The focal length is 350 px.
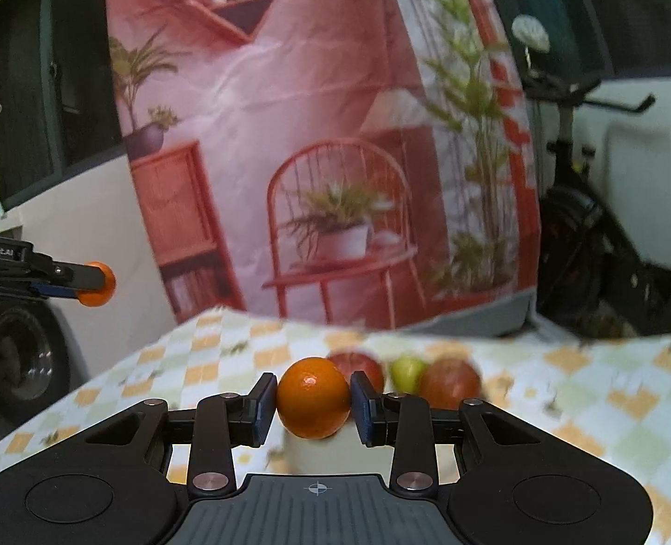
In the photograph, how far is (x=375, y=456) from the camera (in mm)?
277

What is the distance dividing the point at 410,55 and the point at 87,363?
65.27 inches

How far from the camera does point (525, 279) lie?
1.129m

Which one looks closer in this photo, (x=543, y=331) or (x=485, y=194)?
(x=485, y=194)

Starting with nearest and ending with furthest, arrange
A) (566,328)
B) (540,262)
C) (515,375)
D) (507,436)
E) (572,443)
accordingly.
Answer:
1. (507,436)
2. (572,443)
3. (515,375)
4. (566,328)
5. (540,262)

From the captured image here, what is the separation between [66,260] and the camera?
105.5cm

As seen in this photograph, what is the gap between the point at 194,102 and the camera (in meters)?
0.782

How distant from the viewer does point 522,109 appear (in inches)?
37.86

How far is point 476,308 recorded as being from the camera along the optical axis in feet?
3.677

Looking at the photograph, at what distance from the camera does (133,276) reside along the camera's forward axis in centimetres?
113.9

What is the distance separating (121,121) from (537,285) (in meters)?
1.515

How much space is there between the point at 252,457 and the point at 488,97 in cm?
113.8

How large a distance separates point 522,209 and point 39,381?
186.0 centimetres

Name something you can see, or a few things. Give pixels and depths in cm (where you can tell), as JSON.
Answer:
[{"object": "washing machine", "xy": [18, 359], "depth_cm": 90.2}, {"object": "printed backdrop", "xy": [330, 136], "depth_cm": 88.4}, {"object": "green fruit", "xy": [406, 372], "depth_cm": 33.3}, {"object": "red apple", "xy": [364, 365]}, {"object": "checkered tablecloth", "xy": [608, 392]}, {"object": "white bowl", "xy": [316, 455], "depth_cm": 28.9}]

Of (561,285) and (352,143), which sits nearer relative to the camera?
(352,143)

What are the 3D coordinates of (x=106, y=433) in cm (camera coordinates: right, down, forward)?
(-5.6, 3.9, 6.4)

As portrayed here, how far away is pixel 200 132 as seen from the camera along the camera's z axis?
80.8cm

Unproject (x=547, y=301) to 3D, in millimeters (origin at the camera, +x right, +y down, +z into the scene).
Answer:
(846, 100, 1195)
